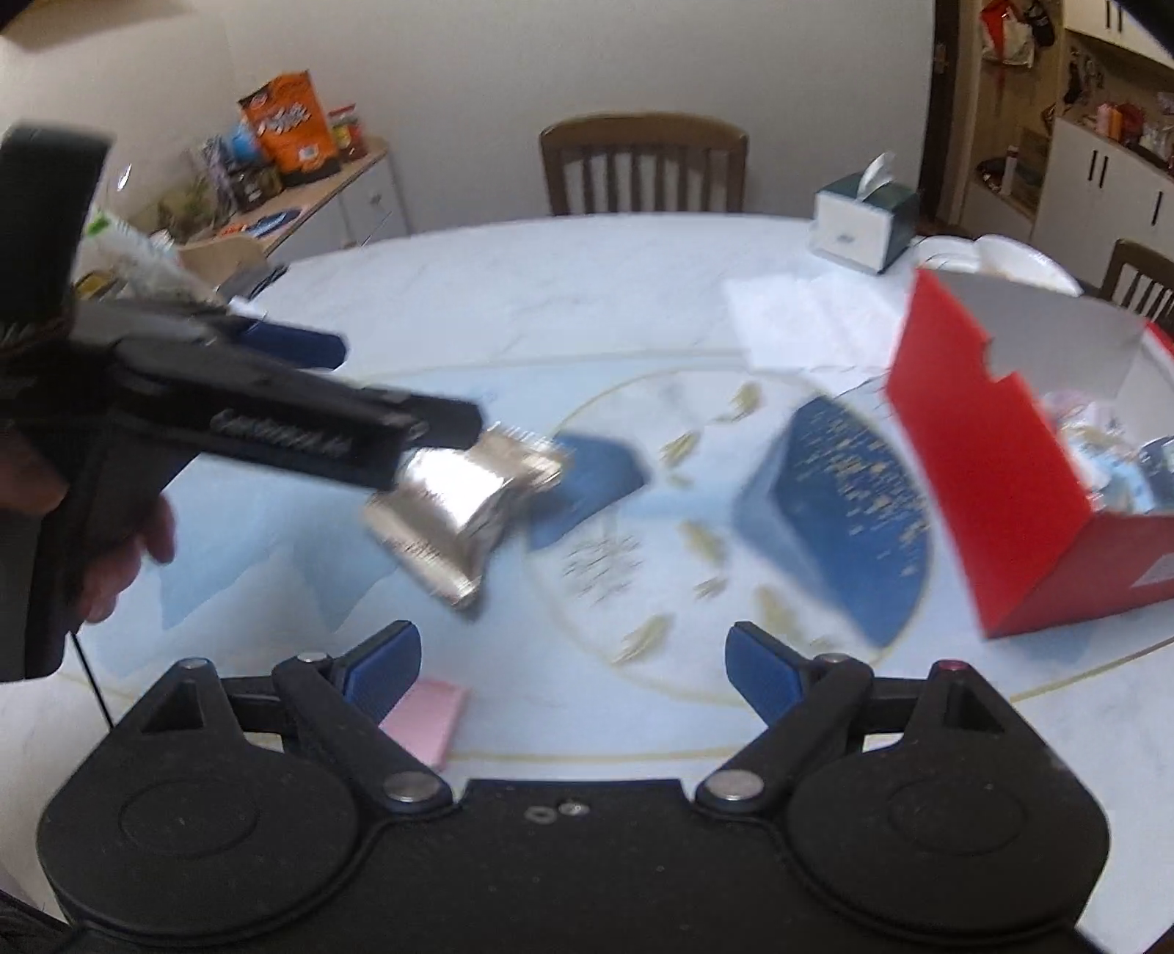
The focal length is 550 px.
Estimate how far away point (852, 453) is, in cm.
32.2
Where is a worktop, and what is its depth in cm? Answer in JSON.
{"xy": [514, 294], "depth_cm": 48.7}
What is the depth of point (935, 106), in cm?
184.0
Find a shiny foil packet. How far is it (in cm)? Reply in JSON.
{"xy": [463, 514], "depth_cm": 27.2}
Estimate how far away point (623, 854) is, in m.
0.045
